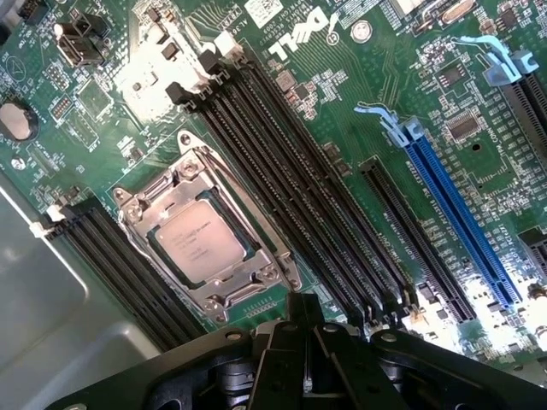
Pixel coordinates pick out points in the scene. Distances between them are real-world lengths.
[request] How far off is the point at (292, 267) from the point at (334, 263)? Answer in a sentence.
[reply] Measured point to point, the point at (334, 263) and the point at (292, 267) are 24 millimetres apart.
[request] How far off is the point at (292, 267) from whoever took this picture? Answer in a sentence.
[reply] Seen from the camera, the point at (292, 267) lies at a depth of 178 millimetres.
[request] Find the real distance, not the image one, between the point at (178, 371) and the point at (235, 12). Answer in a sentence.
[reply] The 3D distance between the point at (178, 371) and the point at (235, 12) comes to 137 millimetres.
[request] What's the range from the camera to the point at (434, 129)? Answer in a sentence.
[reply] The distance between the lens and the point at (434, 129) is 139 millimetres.
